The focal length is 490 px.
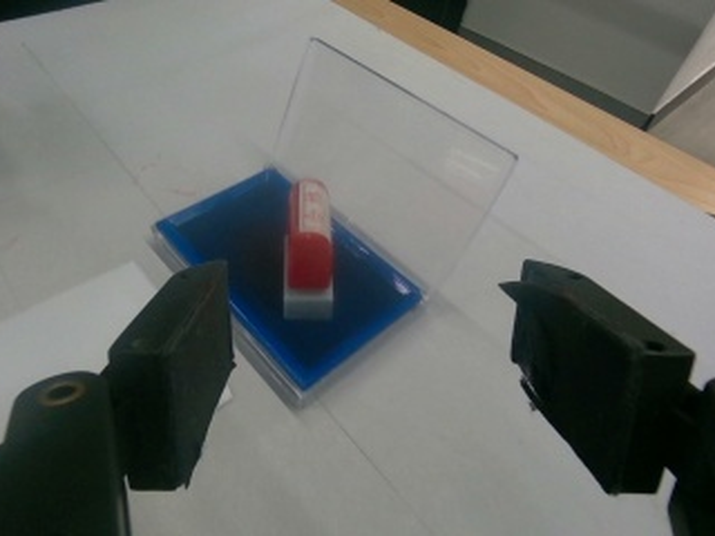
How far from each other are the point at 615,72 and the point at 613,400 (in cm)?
177.5

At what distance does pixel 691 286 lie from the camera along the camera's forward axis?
30.5 centimetres

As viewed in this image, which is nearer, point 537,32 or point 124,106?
point 124,106

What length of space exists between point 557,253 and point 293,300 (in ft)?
0.581

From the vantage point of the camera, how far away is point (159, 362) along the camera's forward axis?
0.066 m

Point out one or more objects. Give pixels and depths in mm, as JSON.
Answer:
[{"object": "red stamp", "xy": [311, 251], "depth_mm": 210}]

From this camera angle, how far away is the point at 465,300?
277 millimetres

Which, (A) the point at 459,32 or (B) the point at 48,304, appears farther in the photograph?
(A) the point at 459,32

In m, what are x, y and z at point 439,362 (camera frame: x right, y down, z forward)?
(0.041, 0.048, 0.249)

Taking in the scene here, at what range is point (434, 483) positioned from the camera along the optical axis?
0.211m

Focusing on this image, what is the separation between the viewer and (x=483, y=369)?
0.250 meters

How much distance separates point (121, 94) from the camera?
0.373 meters

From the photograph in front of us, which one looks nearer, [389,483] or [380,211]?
[389,483]

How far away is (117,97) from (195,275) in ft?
1.147

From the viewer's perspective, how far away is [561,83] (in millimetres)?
1663

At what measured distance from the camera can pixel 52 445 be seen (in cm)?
5.5

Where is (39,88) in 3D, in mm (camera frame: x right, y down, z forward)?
(-252, -143, 368)

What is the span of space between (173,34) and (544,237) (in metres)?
0.373
